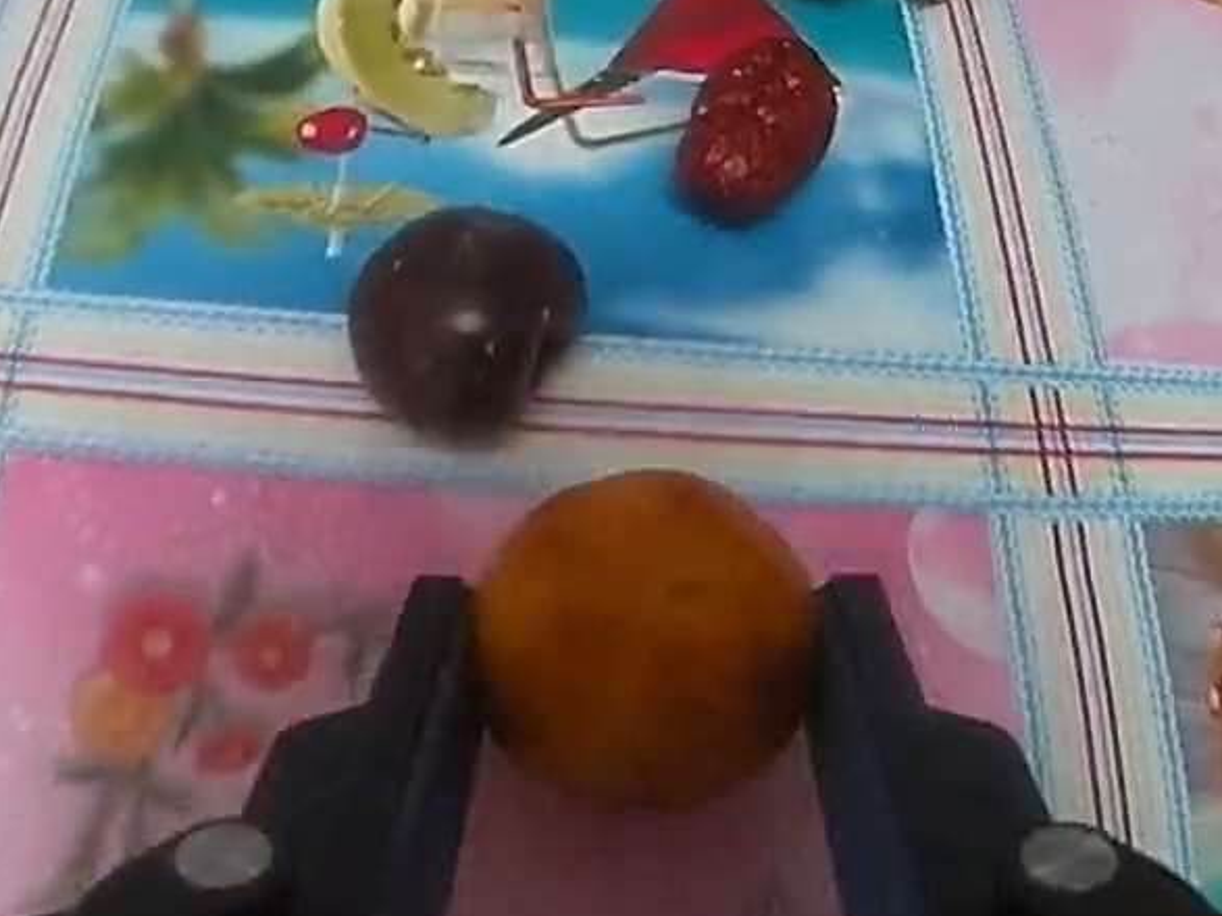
<question>Suppose the picture is mirrored left-to-right. Is the dark plum then to the left or right of the red date?
Options: right | left</question>
<answer>right</answer>
<question>As the camera sees it, on which side, left or right, is the red date free to be touched without a sideways swipe also catching the dark plum?
Options: left | right</question>
<answer>right</answer>
<question>Comparing closeness to the camera, which of these claims is a mistake: the red date is nearer or the orange at (650, 635) is nearer?
Options: the orange is nearer | the red date is nearer</question>
<answer>the red date is nearer</answer>
<question>If the two objects were actually the same size, which would look smaller in the image, the orange at (650, 635) or the red date?
Options: the red date | the orange</question>
<answer>the red date</answer>
<question>In a top-to-bottom list of what's in the photo, would the dark plum be placed ahead of the red date?
Options: yes | no</question>
<answer>no</answer>
<question>After mirroring the image left-to-right, which would appear higher, the red date or the orange at (650, 635)?
Options: the red date | the orange</question>
<answer>the red date</answer>
